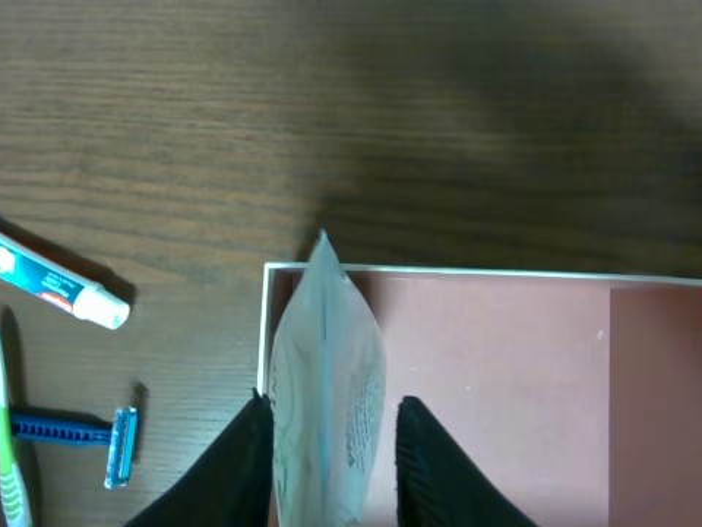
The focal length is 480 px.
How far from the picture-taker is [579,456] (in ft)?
0.906

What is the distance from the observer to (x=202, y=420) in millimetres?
274

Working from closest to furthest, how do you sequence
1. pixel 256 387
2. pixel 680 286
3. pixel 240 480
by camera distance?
pixel 240 480 < pixel 680 286 < pixel 256 387

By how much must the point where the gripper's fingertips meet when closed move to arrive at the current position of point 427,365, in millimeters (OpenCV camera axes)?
(48, 25, 183)

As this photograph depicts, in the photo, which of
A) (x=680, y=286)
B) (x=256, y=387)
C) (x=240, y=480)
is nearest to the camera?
(x=240, y=480)

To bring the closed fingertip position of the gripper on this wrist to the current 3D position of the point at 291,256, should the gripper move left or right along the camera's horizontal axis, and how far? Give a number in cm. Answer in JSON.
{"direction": "left", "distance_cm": 3.2}

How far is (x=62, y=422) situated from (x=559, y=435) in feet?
0.945

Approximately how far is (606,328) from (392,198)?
146mm

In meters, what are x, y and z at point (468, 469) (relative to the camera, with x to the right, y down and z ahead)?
(0.016, 0.029, 0.067)

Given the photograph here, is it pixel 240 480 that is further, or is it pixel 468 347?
pixel 468 347

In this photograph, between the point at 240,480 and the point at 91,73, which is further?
the point at 91,73

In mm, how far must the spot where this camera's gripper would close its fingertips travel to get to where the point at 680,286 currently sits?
189

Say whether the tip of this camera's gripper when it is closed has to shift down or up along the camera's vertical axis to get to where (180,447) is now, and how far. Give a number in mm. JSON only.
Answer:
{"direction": "down", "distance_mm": 73}

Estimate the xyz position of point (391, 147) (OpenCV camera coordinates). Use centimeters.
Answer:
(2.4, -7.0, 28.8)

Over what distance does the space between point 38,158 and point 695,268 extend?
15.83 inches

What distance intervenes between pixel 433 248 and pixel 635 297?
0.109 m

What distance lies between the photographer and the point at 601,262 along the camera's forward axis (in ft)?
0.936

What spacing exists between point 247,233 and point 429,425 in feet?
0.725

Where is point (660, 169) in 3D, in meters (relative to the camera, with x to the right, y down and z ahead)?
(0.186, -0.057, 0.290)

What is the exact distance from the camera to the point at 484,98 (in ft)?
0.956

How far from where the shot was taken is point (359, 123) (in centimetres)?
28.9

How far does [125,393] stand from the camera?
0.275m

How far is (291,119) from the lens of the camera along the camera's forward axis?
288 mm

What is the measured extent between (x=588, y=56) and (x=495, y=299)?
0.529ft

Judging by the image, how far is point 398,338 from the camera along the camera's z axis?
279mm

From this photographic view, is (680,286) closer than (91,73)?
Yes

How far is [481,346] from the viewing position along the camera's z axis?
0.916 feet
